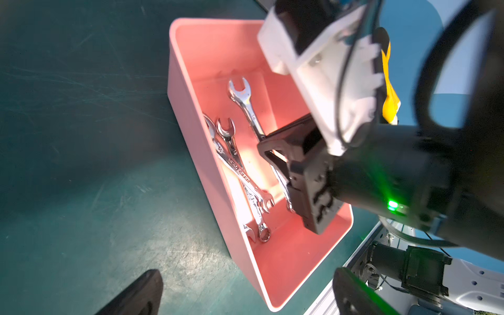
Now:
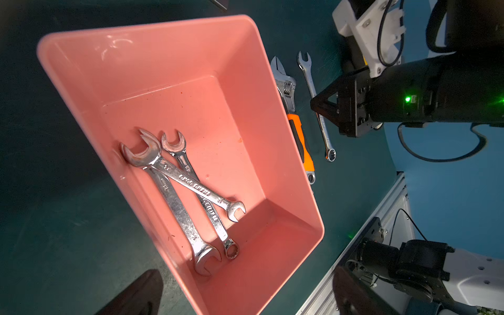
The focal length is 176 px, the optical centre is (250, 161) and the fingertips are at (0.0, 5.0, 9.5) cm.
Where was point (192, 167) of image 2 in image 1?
[238, 153]
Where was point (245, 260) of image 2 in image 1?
[276, 243]
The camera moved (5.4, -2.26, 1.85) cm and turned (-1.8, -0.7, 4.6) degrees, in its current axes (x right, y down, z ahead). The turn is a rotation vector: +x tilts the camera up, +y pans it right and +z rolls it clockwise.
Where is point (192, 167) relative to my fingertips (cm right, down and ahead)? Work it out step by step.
In image 1: (238, 153)
Lens distortion: small
Without the rotation = (238, 153) rotated by (1.8, 0.7, -4.6) degrees = (239, 148)
Shift in x = 239 − 192 = 47 px
Pixels from centre = 239 − 250 = -11 px
Depth = (focal length × move right − pixels from centre × move ahead) ÷ shift = (176 × 5.4 − (-11) × 1.85) ÷ 47 = (950.4 − (-20.35)) ÷ 47 = 970.75 ÷ 47 = 20.7 cm
Right of the camera = (x − centre x) × depth ÷ focal length = (192 − 250) × 20.7 ÷ 176 = -6.8 cm
Down from the camera = (y − centre y) × depth ÷ focal length = (167 − 161) × 20.7 ÷ 176 = 0.7 cm
Offset = (right, down, depth) − fingertips = (-6.8, 0.7, 20.7) − (0.0, 5.0, 9.5) = (-6.8, -4.3, 11.2) cm
Is that point where the fingertips would close? no
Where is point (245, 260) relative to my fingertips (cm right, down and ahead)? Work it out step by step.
In image 1: (276, 243)
Lens distortion: small
Without the rotation = (276, 243) rotated by (1.8, 0.7, -4.6) degrees = (284, 234)
Shift in x = 284 − 245 = 39 px
Pixels from centre = 284 − 250 = 34 px
Depth = (focal length × move right − pixels from centre × move ahead) ÷ shift = (176 × 5.4 − 34 × 1.85) ÷ 39 = (950.4 − 62.9) ÷ 39 = 887.5 ÷ 39 = 22.8 cm
Right of the camera ≈ -0.6 cm
Down from the camera ≈ 12.0 cm
Offset = (right, down, depth) − fingertips = (-0.6, 12.0, 22.8) − (0.0, 5.0, 9.5) = (-0.6, 7.0, 13.3) cm
Is that point where the fingertips would close? no
